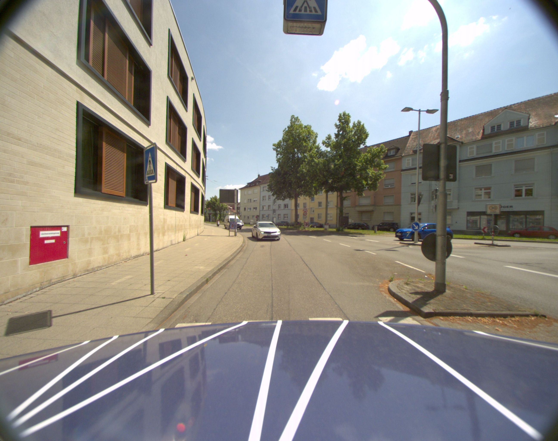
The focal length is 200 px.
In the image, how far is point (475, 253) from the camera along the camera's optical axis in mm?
9822

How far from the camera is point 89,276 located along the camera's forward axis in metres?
4.89

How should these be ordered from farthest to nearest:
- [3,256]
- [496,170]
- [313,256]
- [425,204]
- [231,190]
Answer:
[425,204], [496,170], [231,190], [313,256], [3,256]

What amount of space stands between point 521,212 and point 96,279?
41066 mm

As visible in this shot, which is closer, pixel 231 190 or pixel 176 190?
pixel 176 190

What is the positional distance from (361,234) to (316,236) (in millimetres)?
5922

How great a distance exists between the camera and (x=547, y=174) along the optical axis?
2361 centimetres

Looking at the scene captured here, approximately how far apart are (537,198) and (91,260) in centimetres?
4146

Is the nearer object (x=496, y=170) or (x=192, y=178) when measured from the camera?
(x=192, y=178)

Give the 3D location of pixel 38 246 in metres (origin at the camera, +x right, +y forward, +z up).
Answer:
(-4.60, 3.73, -0.45)

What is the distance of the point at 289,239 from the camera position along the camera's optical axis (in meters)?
15.9

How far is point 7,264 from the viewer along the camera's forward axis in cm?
327

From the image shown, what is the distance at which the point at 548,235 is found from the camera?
21041 millimetres

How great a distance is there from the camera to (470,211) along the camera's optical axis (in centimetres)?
2864

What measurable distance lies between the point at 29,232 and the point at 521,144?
142 ft

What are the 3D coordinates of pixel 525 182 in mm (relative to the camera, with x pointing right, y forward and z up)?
(31143, 24906, 5161)

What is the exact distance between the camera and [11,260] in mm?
3326

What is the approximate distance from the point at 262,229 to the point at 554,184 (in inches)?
1386

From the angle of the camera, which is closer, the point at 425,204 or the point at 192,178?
the point at 192,178

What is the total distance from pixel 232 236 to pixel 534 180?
37044mm

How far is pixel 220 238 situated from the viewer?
1580 centimetres

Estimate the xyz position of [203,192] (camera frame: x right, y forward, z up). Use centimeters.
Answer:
(-757, 1925, 294)

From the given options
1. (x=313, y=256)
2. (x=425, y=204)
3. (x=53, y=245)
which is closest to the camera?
(x=53, y=245)
